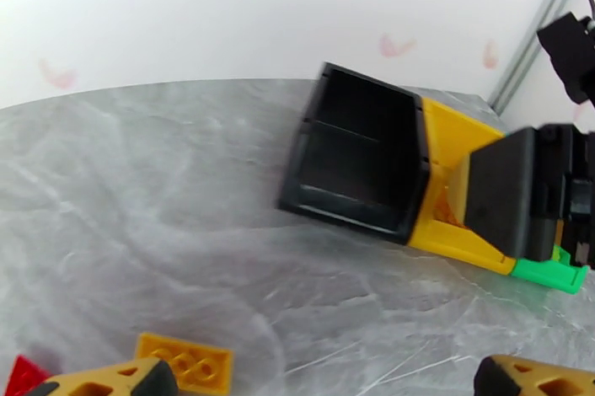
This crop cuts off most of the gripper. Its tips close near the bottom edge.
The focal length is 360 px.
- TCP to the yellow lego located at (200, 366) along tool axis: 0.073 m
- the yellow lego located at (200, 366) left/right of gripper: left
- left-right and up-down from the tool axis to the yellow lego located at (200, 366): left by 0.085 m; down by 0.100 m
